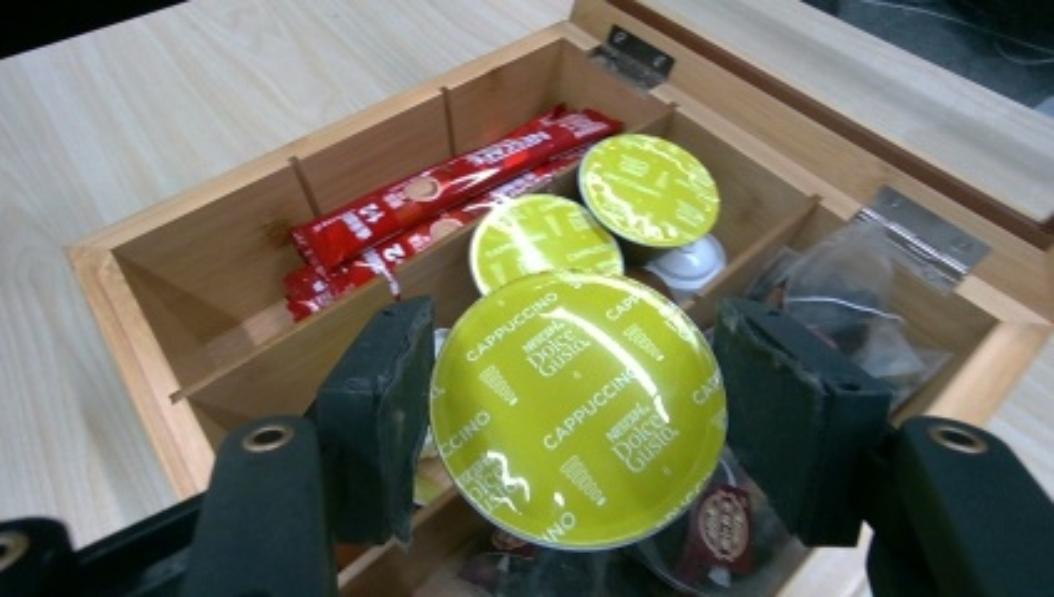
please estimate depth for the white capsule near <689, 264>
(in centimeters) About 22.1 cm
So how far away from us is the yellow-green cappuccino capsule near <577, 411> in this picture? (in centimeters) About 8.5 cm
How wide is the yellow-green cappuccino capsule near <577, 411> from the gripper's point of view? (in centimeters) About 4.8 cm
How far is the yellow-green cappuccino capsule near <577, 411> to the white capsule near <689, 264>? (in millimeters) About 151 mm
